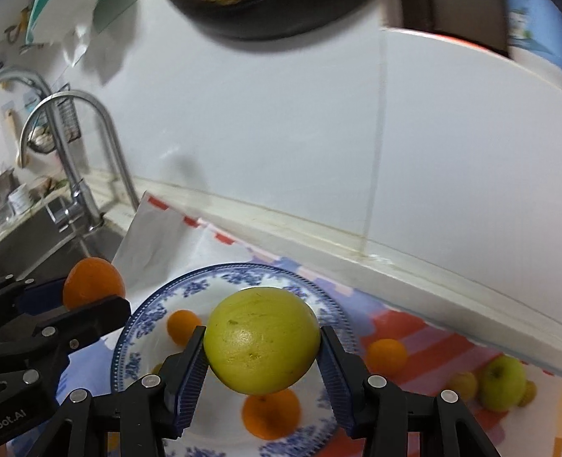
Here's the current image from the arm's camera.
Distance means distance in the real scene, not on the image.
The distance of pixel column 260, row 346 from pixel column 301, row 48 is about 20.5 cm.
From the camera's viewpoint, the farther of pixel column 366, row 294 and pixel column 450, row 260 is pixel column 366, row 294.
Comparing pixel column 109, row 253 with pixel column 99, row 355, the nearer to the camera is pixel column 99, row 355.
A straight line from pixel column 99, row 355 to pixel column 194, row 358 would be 20.4 cm long.
Relative to the camera, pixel column 301, row 48 sits at a depth of 16.9 cm.
